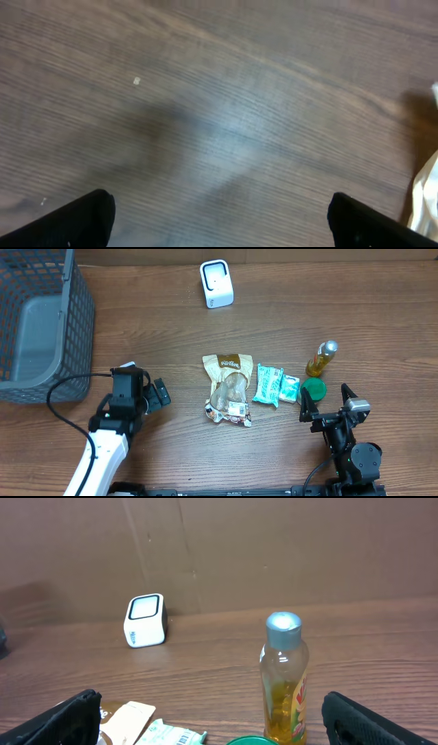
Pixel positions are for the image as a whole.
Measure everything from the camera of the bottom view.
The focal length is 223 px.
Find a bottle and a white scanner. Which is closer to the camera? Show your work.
Bottle: at (285, 683), depth ≈ 20.6 cm
White scanner: at (146, 621), depth ≈ 50.9 cm
Compare the depths: 20.6 < 50.9
Answer: bottle
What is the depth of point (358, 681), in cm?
33.0
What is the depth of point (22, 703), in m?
0.404
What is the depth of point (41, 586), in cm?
71.2
